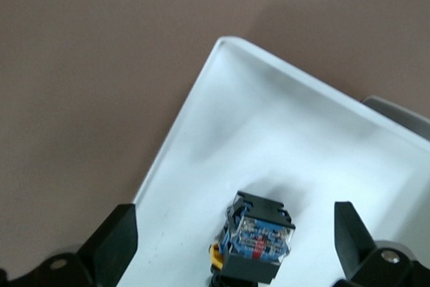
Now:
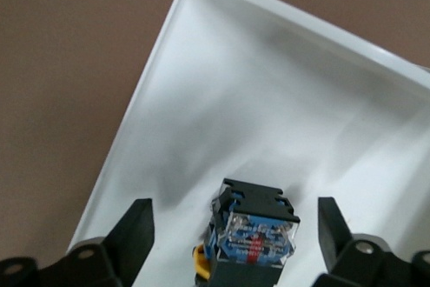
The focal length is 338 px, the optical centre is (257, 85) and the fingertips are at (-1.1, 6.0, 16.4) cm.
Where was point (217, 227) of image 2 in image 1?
[230, 228]
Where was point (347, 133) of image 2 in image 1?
[339, 162]
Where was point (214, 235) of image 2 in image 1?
[227, 235]
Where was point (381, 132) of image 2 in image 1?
[367, 162]
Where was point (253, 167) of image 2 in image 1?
[261, 183]
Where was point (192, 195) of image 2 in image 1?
[211, 203]
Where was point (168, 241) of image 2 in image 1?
[190, 239]
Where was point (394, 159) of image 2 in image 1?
[380, 183]
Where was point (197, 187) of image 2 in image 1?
[216, 197]
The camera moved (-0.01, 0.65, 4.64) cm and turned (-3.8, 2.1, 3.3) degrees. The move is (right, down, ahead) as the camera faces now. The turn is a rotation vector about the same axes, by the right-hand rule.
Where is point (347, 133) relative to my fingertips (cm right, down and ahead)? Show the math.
Match in image 1: (339, 162)
Lens distortion: small
With the camera's turn undone = (339, 162) rotated by (3.8, -2.1, -3.3) degrees = (329, 134)
Shift in x = 329 - 347 = -18 px
Pixels from centre = 329 - 257 = 72 px
Depth = (focal length * move right - pixels from centre * move ahead) / shift = (338 * (-0.01) - 72 * 4.64) / (-18) = (-3.38 - 334.08) / (-18) = -337.46 / (-18) = 18.7 cm
Right of the camera = (x - centre x) * depth / focal length = (347 - 257) * 18.7 / 338 = 5.0 cm
Down from the camera = (y - centre y) * depth / focal length = (133 - 85) * 18.7 / 338 = 2.7 cm
Offset = (right, down, depth) - fingertips = (5.0, 2.7, 18.7) - (-1.1, 6.0, 16.4) = (6.1, -3.3, 2.3) cm
If I closed now, would that point be between the fingertips? no
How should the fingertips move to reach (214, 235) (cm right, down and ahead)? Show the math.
Match in image 1: (227, 235)
Lens distortion: small
With the camera's turn undone = (227, 235) rotated by (3.8, -2.1, -3.3) degrees = (223, 211)
Shift in y = 211 - 235 = -24 px
Pixels from centre = 211 - 85 = 126 px
Depth = (focal length * move down - pixels from centre * move ahead) / shift = (338 * 0.65 - 126 * 4.64) / (-24) = (219.7 - 584.64) / (-24) = -364.94 / (-24) = 15.2 cm
Right of the camera = (x - centre x) * depth / focal length = (214 - 257) * 15.2 / 338 = -1.9 cm
Down from the camera = (y - centre y) * depth / focal length = (235 - 85) * 15.2 / 338 = 6.7 cm
Offset = (right, down, depth) - fingertips = (-1.9, 6.7, 15.2) - (-1.1, 6.0, 16.4) = (-0.8, 0.7, -1.2) cm
If I closed now, would that point be between the fingertips? yes
